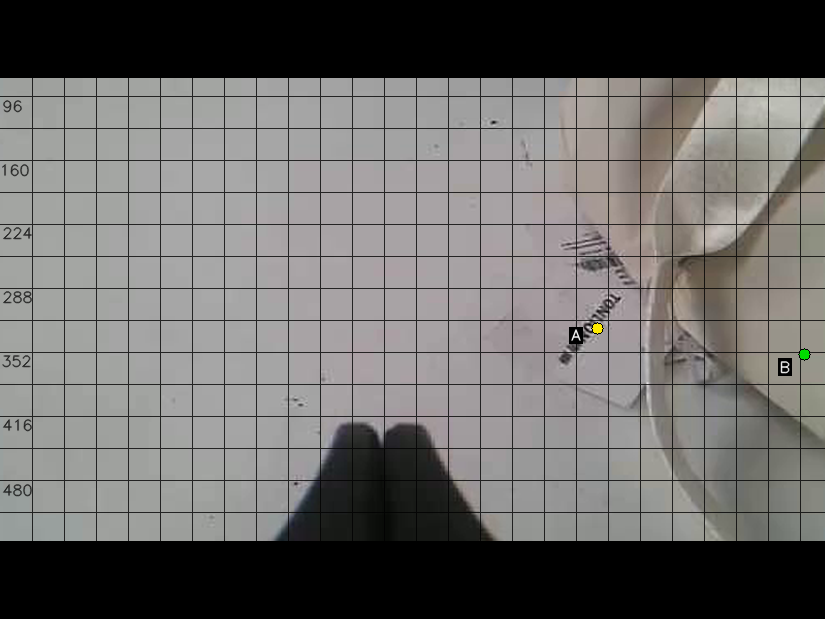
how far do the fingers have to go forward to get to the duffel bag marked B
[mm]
142
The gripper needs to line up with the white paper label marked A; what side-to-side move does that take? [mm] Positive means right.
+93
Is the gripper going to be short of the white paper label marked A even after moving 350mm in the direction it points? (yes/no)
no
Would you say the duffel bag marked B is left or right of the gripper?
right
